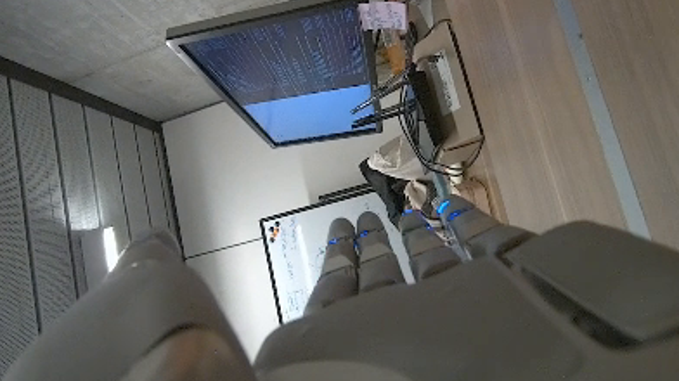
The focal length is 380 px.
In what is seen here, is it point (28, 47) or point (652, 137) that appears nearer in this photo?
point (652, 137)

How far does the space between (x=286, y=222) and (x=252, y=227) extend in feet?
1.320

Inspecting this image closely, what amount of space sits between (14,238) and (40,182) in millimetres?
255

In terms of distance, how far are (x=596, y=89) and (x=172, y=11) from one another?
1643 millimetres

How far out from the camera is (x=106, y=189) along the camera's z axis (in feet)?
6.028

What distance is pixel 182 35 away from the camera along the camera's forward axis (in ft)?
2.193

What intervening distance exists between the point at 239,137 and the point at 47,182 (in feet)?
3.658

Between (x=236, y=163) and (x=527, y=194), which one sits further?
(x=236, y=163)

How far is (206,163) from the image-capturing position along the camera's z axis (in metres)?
2.421

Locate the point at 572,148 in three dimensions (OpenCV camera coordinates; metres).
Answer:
(0.172, -0.029, 0.306)

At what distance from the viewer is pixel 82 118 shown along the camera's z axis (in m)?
1.788

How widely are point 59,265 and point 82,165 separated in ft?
1.549

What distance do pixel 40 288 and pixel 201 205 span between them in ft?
3.567

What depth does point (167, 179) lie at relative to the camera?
237.7 cm

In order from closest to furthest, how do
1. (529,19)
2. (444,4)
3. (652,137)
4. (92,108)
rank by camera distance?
(652,137), (529,19), (444,4), (92,108)

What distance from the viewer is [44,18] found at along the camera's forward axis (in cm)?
133.6

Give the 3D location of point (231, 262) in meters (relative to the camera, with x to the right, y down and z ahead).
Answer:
(-0.689, 0.415, 2.355)

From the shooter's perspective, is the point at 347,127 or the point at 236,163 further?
the point at 236,163

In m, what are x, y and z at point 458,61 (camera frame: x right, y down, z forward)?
(0.191, -0.195, 0.652)

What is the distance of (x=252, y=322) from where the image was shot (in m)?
2.301

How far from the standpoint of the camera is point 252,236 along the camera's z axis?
2.341 metres

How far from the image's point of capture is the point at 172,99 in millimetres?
2216

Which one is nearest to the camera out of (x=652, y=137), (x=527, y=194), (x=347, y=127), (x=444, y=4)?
(x=652, y=137)
